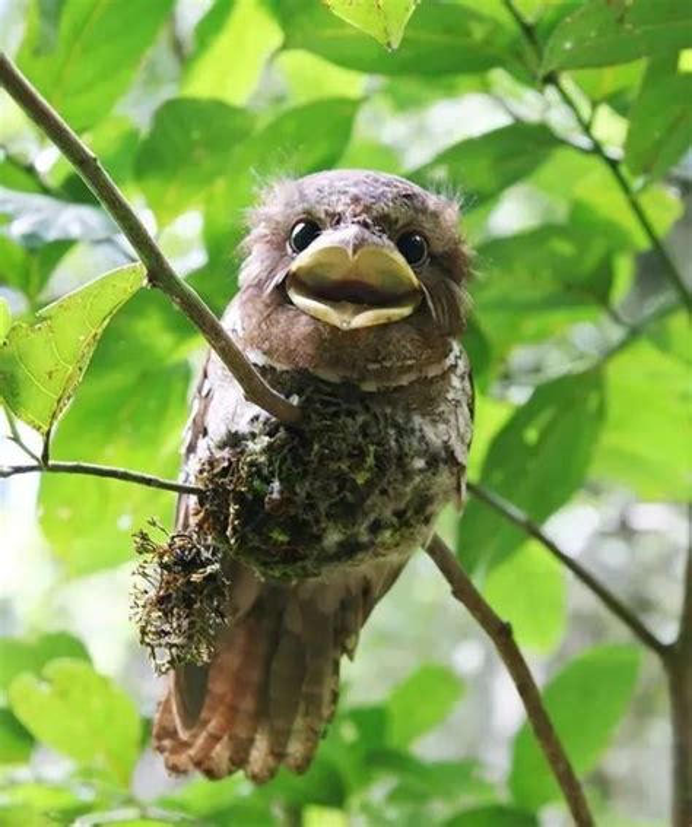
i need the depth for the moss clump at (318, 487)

65.6cm

